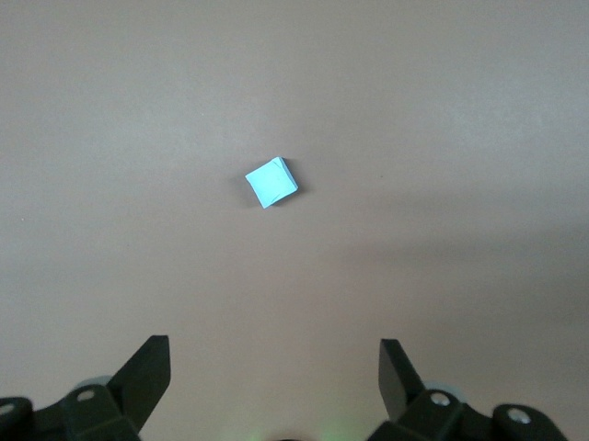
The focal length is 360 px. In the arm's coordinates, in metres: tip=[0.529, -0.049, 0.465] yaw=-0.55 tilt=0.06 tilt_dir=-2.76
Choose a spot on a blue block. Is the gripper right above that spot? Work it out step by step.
Blue block: at (272, 183)
Spot straight below the gripper: (301, 224)
Gap right in the image ≈ -0.042 m
Gap up in the image ≈ 0.073 m
Image right, in the arm's axes = (cos(yaw), sin(yaw)) = (cos(-0.55), sin(-0.55)) = (0.853, -0.523)
Image up, in the arm's axes = (-sin(yaw), cos(yaw)) = (0.523, 0.853)
Move = gap right × image right + gap up × image up = -0.042 × (0.853, -0.523) + 0.073 × (0.523, 0.853) = (0.002, 0.084) m
Goal = tip + move = (0.529, -0.049) + (0.002, 0.084) = (0.531, 0.035) m
Length of the move = √(0.002² + 0.084²) = 0.084 m
Lined up (within 0.02 m)? 0.084 ≥ 0.02, so no
